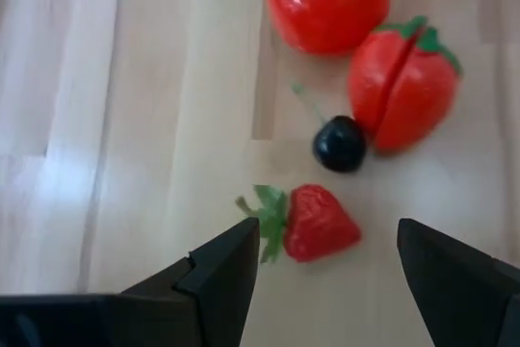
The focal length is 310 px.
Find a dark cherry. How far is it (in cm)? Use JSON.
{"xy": [339, 145], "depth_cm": 13.0}
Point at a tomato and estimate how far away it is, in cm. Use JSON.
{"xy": [326, 19], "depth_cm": 12.4}
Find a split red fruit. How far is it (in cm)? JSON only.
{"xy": [403, 86], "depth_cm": 10.9}
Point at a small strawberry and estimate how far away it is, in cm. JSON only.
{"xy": [313, 224], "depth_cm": 12.3}
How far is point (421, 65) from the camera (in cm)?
10.7
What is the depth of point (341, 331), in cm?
13.7
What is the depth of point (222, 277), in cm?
6.9
